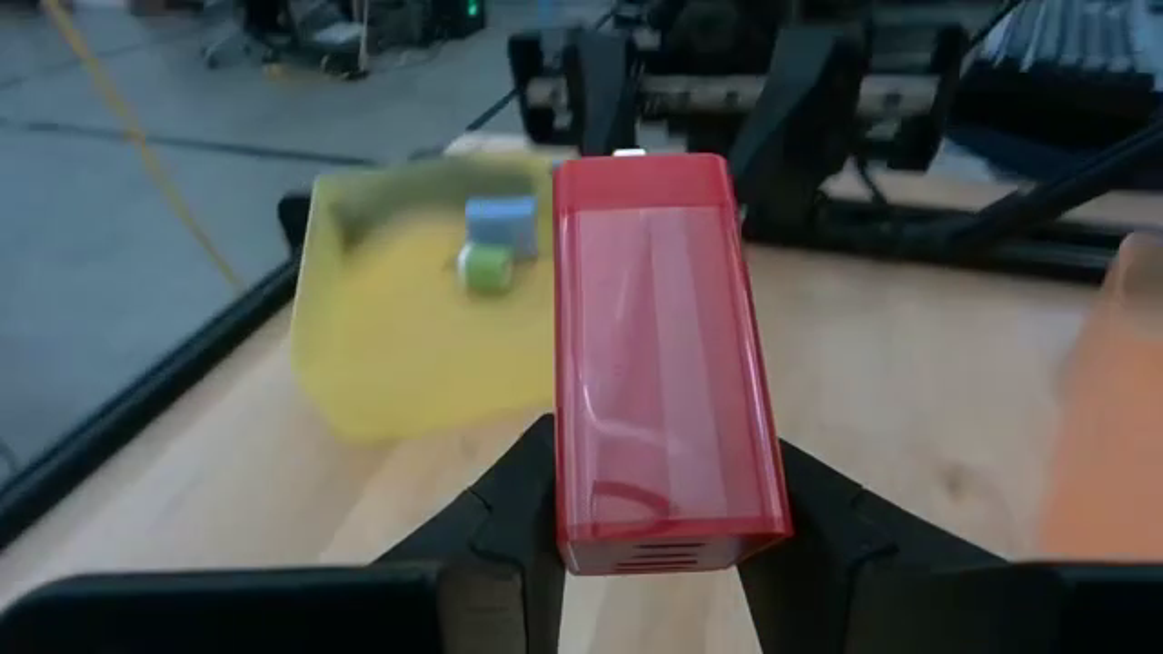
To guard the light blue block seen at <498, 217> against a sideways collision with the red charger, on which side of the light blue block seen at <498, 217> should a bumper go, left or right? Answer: Right
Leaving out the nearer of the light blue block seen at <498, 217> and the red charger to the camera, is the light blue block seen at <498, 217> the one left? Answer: Yes
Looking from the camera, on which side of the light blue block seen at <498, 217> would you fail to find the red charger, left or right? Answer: Left
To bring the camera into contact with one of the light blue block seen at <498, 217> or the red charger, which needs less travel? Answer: The red charger
